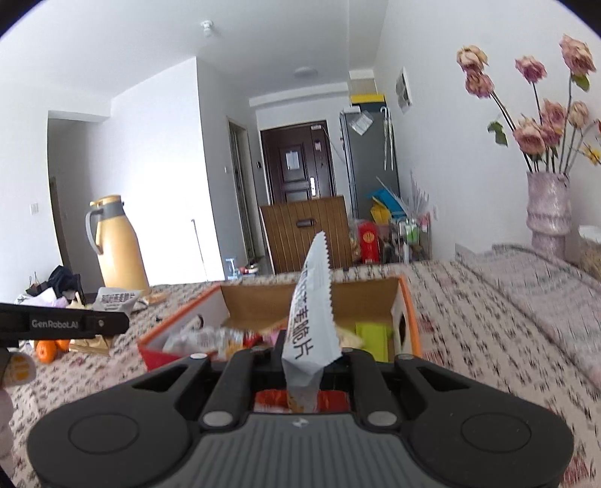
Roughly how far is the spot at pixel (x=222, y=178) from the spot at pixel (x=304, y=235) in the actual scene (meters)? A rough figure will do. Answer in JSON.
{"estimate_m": 2.18}
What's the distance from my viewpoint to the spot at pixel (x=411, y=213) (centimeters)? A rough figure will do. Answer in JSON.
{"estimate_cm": 220}
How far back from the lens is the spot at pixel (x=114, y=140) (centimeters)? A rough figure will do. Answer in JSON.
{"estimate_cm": 257}
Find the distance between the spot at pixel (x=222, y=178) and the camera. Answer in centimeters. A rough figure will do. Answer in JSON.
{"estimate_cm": 300}
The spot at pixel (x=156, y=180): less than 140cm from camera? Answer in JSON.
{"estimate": false}
